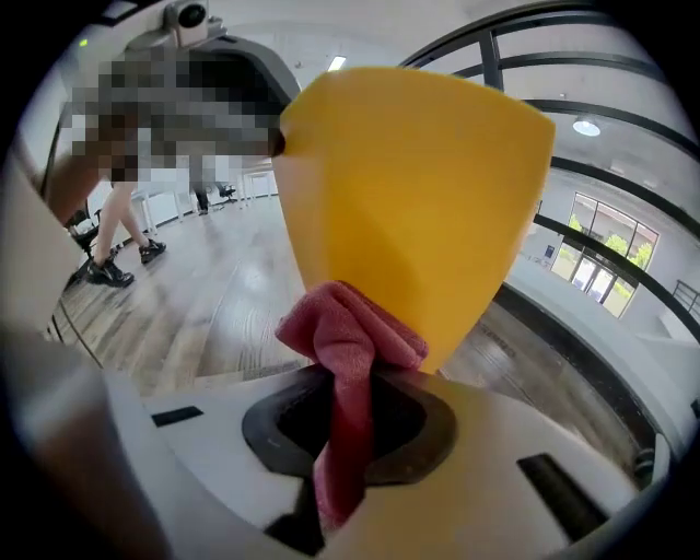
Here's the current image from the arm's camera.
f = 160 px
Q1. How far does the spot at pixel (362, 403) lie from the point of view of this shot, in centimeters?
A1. about 7.4 cm

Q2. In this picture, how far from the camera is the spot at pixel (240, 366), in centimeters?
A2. about 23.1 cm

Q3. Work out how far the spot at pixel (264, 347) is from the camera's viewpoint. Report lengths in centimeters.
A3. about 27.1 cm

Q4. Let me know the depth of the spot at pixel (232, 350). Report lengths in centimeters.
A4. about 25.6 cm

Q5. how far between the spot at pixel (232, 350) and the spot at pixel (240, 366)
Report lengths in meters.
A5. about 0.045 m

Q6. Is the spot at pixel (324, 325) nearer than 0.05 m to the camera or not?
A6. nope

